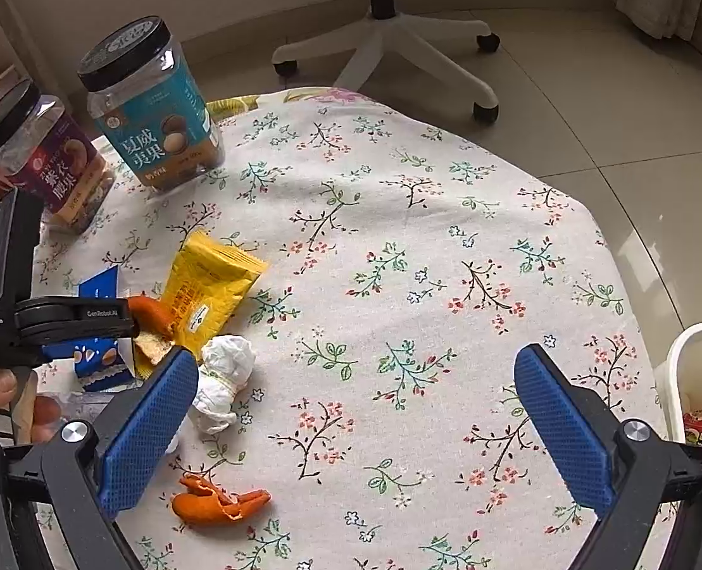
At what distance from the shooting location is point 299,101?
1.295ft

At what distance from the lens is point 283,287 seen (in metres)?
0.29

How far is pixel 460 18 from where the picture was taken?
37.09 inches

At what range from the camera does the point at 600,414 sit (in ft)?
0.25

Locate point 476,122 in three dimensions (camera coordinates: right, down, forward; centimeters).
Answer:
(25.3, -32.3, 70.8)

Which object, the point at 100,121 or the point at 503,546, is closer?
the point at 503,546

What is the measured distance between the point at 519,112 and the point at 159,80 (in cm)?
71.0

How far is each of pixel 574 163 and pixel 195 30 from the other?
1.12 meters

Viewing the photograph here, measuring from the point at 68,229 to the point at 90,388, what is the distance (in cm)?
19.6

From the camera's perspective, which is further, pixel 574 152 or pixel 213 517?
pixel 574 152

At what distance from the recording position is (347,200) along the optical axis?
312 mm

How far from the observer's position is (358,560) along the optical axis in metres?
0.19

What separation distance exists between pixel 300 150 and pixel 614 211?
0.56m

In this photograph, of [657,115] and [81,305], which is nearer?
[81,305]

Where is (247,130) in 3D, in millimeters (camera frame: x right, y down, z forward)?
(-112, -164, 384)

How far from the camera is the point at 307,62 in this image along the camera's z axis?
0.90 m

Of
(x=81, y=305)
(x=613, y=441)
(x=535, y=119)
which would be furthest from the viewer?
(x=535, y=119)

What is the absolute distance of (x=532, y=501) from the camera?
193mm

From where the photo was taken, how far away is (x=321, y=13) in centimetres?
96.8

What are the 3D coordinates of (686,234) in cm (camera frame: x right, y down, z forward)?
(62.1, -7.2, 52.0)

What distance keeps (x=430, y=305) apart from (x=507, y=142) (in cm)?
55.5

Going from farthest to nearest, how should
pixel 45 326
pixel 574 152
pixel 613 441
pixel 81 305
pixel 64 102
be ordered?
pixel 64 102
pixel 574 152
pixel 81 305
pixel 45 326
pixel 613 441

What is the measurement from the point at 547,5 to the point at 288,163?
123.8cm
